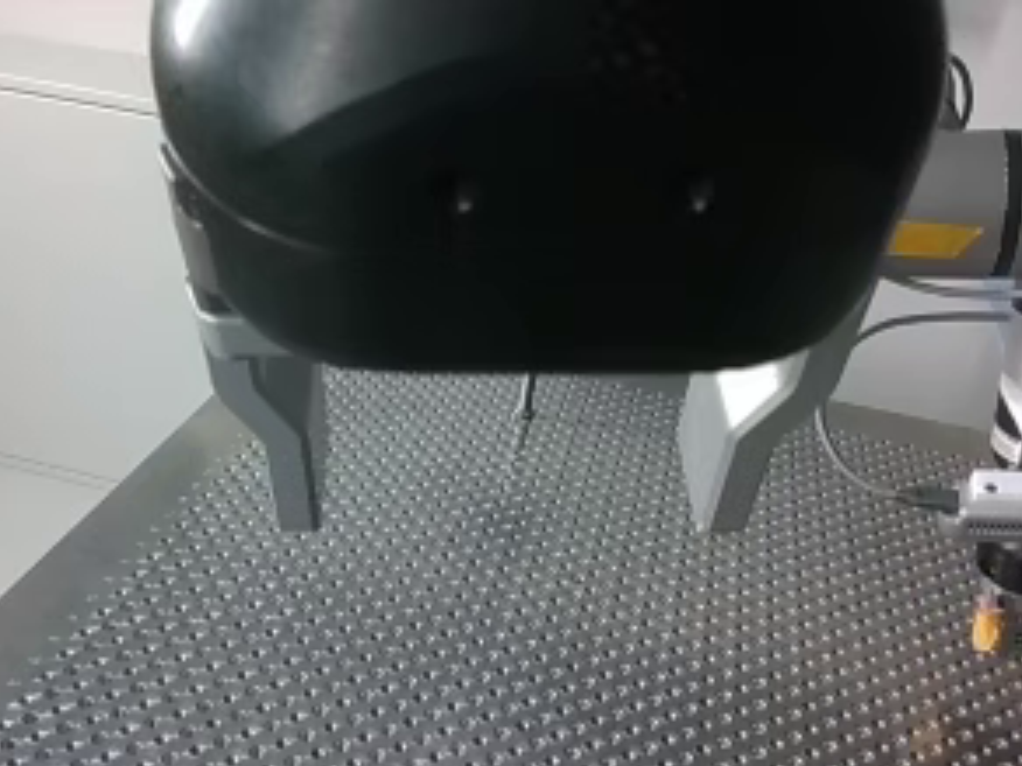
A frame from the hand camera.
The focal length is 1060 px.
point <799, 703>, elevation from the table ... 0.0 centimeters
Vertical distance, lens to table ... 43.1 centimeters
